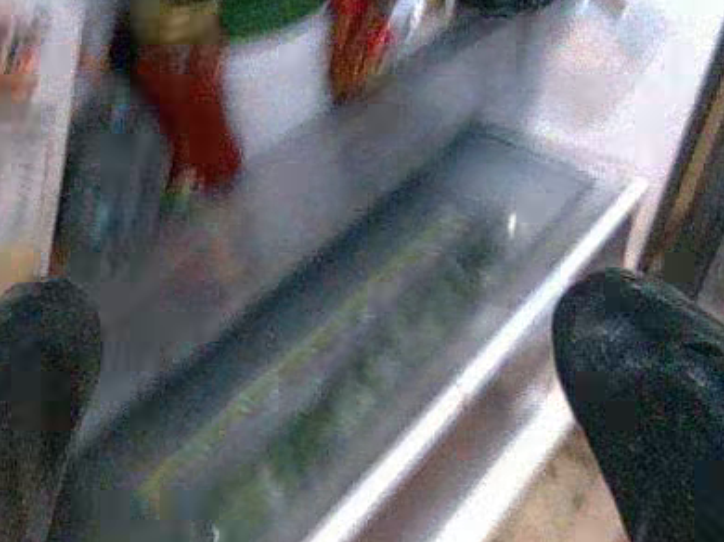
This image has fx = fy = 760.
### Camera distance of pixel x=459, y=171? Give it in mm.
566

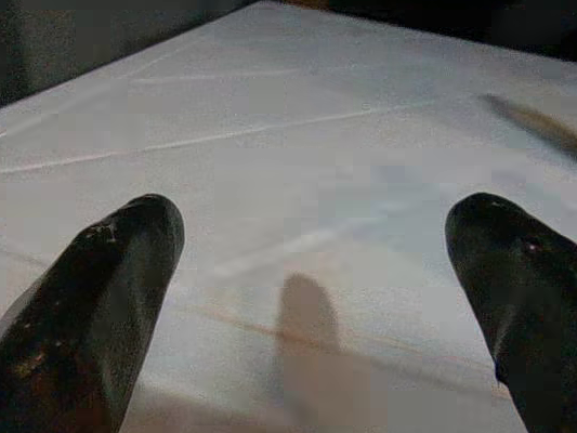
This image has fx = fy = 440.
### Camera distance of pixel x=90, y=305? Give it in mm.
63

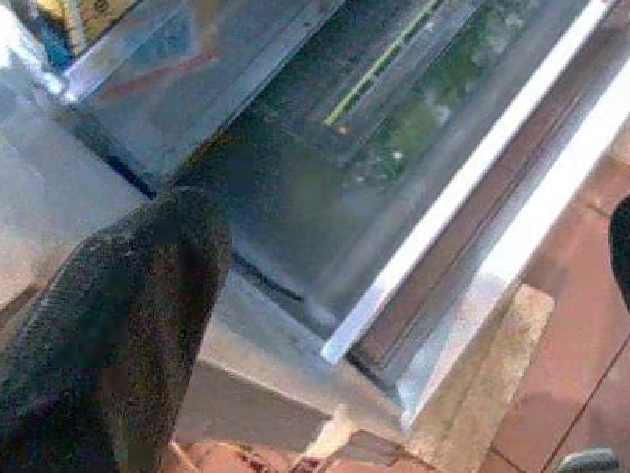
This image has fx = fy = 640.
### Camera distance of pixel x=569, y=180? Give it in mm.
610

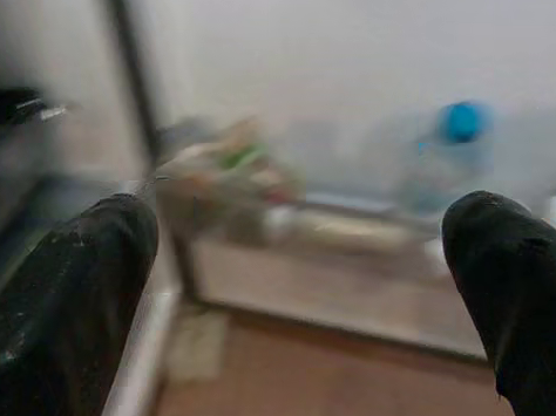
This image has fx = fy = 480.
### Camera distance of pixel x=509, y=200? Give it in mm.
95

